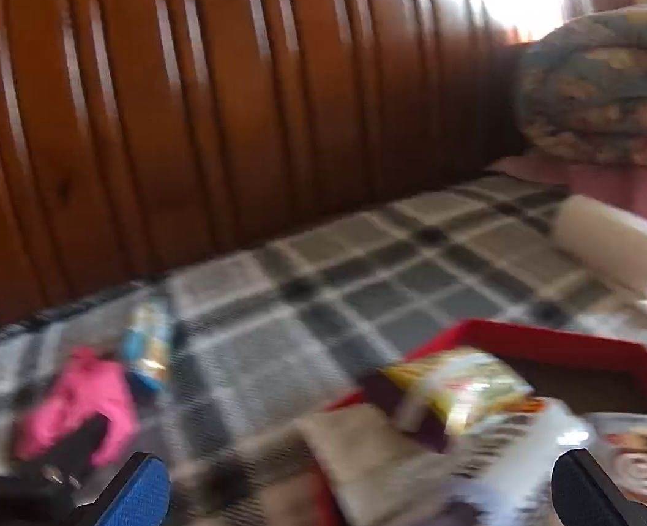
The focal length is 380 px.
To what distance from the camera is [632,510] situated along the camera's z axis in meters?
0.050

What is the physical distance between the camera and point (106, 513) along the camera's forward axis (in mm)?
62

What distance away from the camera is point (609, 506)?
0.177 feet

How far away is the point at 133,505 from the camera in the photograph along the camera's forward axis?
0.232 ft

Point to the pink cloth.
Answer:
(76,405)

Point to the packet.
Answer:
(149,347)
